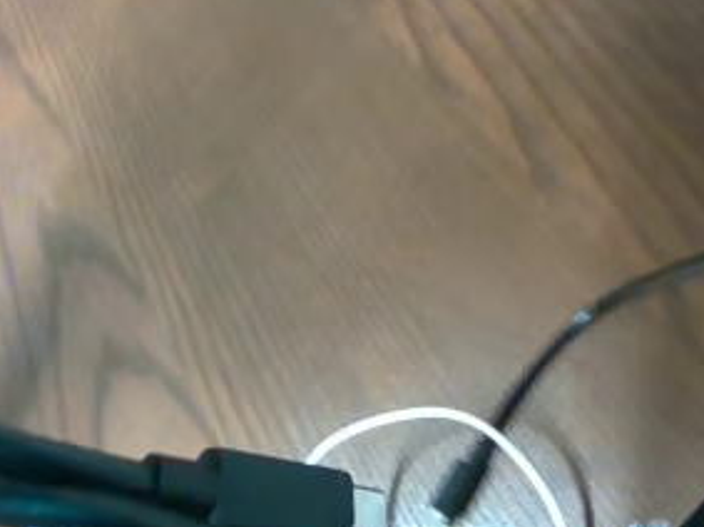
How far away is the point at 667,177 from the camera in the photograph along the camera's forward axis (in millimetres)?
304

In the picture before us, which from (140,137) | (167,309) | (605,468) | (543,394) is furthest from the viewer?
(140,137)

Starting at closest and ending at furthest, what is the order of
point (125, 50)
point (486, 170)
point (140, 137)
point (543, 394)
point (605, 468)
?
point (605, 468) < point (543, 394) < point (486, 170) < point (140, 137) < point (125, 50)

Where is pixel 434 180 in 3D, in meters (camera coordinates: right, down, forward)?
(0.038, -0.037, 0.362)

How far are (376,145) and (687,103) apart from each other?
0.464 ft

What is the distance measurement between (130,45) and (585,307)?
345mm

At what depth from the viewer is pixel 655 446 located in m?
0.269

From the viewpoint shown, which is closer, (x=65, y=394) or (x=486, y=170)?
(x=486, y=170)

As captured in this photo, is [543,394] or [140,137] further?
[140,137]

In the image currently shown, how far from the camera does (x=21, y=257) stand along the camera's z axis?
1.638 feet

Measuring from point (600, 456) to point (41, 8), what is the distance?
0.495 meters

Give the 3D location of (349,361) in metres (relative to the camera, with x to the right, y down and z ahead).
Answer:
(0.000, 0.043, 0.350)

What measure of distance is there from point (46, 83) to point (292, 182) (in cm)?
23.6

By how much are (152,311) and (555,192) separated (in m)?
0.215

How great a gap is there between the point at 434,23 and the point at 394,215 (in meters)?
0.101

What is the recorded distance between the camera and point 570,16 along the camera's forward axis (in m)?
0.357

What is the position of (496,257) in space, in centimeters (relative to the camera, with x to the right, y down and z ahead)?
(6.0, -0.2, 33.1)

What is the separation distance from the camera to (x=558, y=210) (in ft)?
1.063

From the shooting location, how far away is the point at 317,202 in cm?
39.3

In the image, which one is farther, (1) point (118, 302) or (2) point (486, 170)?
(1) point (118, 302)

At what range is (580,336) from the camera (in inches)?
11.77

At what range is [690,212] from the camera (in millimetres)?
295

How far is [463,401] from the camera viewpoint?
0.314 meters
